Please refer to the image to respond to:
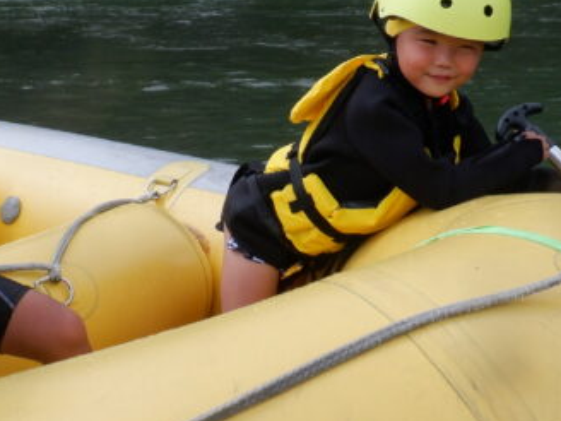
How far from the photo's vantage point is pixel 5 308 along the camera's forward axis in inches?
88.8

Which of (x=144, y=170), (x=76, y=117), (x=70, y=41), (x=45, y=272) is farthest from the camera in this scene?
(x=70, y=41)

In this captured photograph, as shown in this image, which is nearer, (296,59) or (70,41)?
(296,59)

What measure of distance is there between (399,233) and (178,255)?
696 millimetres

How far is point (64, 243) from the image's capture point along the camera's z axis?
8.82 ft

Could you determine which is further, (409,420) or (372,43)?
(372,43)

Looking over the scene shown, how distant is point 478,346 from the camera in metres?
1.67

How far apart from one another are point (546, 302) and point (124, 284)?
1.20 metres

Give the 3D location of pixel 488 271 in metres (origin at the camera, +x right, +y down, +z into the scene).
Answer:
(0.33, 0.10, 1.85)

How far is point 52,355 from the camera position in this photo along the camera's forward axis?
7.51ft

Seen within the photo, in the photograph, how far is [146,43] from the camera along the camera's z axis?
9.09 metres

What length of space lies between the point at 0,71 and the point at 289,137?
3.43m

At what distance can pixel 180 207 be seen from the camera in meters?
3.13

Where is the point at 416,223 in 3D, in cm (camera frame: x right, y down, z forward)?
(28, 3, 235)

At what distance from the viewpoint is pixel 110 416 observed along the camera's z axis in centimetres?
161

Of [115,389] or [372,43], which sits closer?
[115,389]

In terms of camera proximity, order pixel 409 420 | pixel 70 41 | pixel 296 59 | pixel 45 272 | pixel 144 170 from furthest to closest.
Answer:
pixel 70 41 > pixel 296 59 > pixel 144 170 > pixel 45 272 > pixel 409 420

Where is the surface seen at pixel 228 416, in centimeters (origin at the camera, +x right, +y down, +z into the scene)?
(-7, 29, 159)

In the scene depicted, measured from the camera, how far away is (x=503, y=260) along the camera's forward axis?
6.18 feet

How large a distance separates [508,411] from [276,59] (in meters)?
6.53

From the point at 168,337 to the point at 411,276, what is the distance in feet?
1.32

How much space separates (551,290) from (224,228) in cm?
102

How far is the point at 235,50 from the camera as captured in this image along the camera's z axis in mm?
8472
